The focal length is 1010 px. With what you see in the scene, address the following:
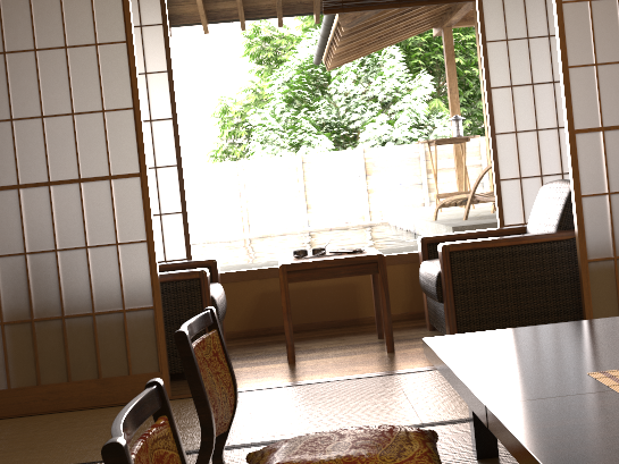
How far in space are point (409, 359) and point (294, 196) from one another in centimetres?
751

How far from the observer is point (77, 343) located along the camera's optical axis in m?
7.38

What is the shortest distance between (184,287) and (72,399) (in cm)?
73

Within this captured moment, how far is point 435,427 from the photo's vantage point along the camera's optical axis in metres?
3.49

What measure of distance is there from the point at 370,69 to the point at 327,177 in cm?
633

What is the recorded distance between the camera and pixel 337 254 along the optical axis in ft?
17.1

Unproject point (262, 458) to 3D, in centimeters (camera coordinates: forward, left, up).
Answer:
(280, 13, -62)

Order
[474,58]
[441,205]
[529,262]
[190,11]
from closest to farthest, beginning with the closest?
[529,262] → [190,11] → [441,205] → [474,58]

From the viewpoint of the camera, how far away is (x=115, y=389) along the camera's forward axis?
4.50 meters

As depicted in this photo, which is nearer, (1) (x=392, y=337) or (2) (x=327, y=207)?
(1) (x=392, y=337)

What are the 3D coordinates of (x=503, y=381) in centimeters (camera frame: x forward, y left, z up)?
(243, -47, -36)

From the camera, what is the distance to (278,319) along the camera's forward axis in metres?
6.18

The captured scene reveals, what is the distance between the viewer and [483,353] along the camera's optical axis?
2829mm

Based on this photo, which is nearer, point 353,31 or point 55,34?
point 55,34

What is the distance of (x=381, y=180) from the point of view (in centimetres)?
1226

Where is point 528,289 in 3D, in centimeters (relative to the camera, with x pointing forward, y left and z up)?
(487, -107, -28)

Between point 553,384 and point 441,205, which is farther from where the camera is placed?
point 441,205

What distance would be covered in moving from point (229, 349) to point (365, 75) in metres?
12.7

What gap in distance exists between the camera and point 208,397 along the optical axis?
269 centimetres

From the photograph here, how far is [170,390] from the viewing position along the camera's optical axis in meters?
4.54

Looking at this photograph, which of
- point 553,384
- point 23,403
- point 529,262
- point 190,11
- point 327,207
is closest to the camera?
point 553,384

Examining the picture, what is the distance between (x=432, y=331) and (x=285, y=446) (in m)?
2.85

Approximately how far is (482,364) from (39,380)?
248 centimetres
